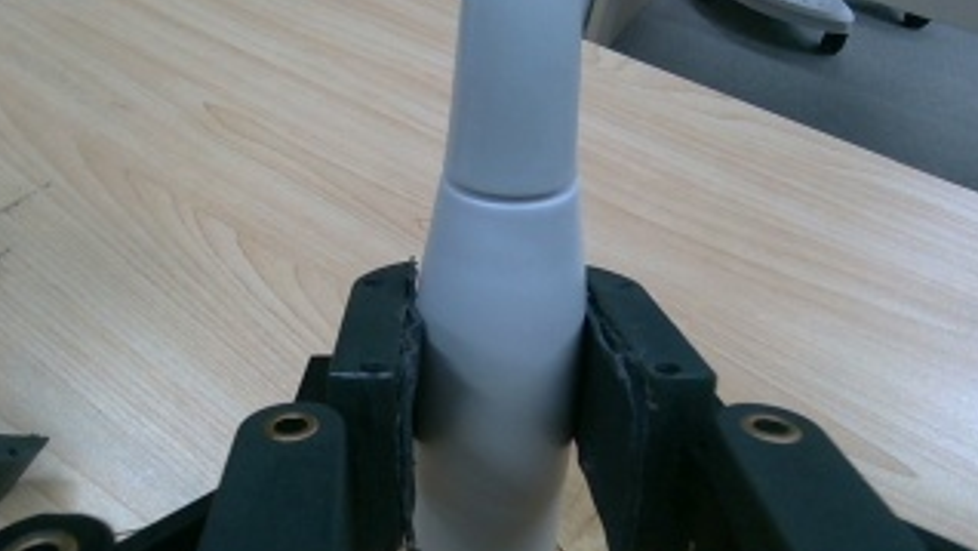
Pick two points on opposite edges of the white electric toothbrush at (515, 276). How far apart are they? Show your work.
Real span ≈ 2.1 cm
Edge pixels: (422, 275), (582, 278)
Span in pixels = √((582 - 422)² + (278 - 275)²) = 160 px
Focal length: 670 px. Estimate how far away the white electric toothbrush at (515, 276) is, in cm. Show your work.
Distance = focal length · real span / span in pixels = 670 · 2.1 / 160 = 8.8 cm
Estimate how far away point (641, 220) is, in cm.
29.6
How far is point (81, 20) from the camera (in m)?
0.36
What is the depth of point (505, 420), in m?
0.09
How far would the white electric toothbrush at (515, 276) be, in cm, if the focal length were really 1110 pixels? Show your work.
Distance = focal length · real span / span in pixels = 1110 · 2.1 / 160 = 14.6 cm
